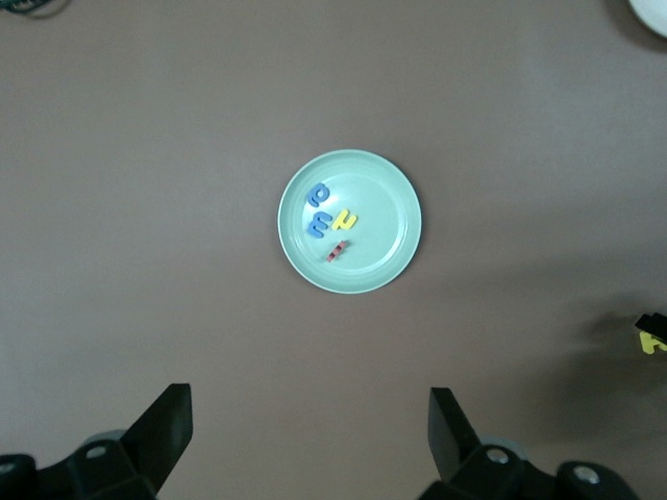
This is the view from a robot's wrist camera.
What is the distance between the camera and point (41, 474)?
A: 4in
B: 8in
A
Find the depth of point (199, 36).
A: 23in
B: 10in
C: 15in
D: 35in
A
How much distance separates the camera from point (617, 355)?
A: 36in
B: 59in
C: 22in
C
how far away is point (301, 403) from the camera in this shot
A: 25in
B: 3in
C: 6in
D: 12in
A
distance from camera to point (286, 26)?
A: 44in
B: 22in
B
